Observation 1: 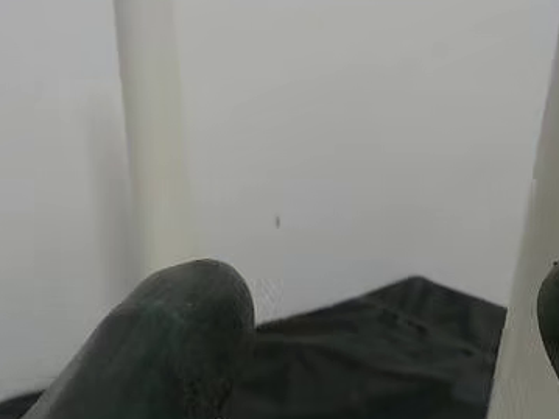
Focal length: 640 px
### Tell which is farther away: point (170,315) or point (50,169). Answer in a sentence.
In this photo, of point (170,315) and point (50,169), the more distant one is point (50,169).

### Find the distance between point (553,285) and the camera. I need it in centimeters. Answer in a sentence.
From where the picture was taken, point (553,285) is about 9.2 cm away.

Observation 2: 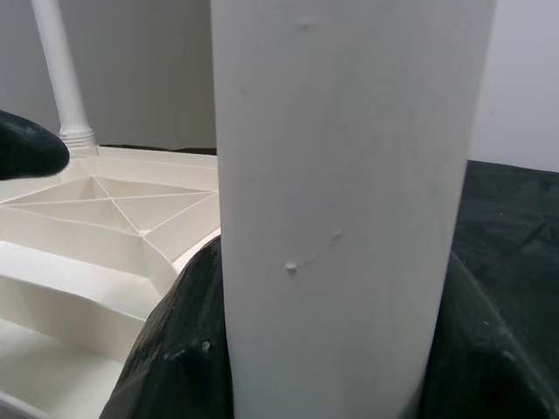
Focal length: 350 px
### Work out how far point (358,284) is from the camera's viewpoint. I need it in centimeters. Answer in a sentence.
Point (358,284) has a depth from the camera of 5.3 cm.

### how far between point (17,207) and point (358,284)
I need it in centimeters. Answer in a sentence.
The Euclidean distance from point (17,207) to point (358,284) measures 33.6 cm.

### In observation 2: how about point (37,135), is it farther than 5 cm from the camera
Yes

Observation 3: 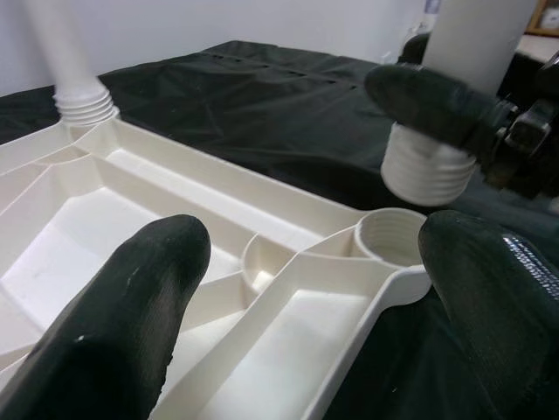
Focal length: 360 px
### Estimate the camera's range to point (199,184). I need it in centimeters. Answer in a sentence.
The distance from the camera to point (199,184) comes out to 29.0 cm.

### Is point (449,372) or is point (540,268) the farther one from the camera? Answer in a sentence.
When point (449,372) and point (540,268) are compared by camera distance, the farther is point (449,372).

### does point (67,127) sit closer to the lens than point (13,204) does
No

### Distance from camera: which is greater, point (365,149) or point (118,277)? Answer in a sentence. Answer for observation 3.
In terms of distance to the camera, between point (365,149) and point (118,277) the larger belongs to point (365,149).

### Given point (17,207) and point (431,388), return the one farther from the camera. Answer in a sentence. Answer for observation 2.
From the camera's viewpoint, the farther of point (17,207) and point (431,388) is point (17,207).

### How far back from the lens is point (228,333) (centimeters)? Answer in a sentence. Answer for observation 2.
The distance from the camera to point (228,333) is 6.1 cm.

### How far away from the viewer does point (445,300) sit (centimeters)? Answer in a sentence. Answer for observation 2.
The depth of point (445,300) is 6.0 cm.

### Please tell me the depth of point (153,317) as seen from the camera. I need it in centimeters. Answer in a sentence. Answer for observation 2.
The camera sees point (153,317) at a depth of 6.3 cm.

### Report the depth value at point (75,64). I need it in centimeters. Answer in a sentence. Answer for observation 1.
Point (75,64) appears at a camera distance of 48.6 cm.

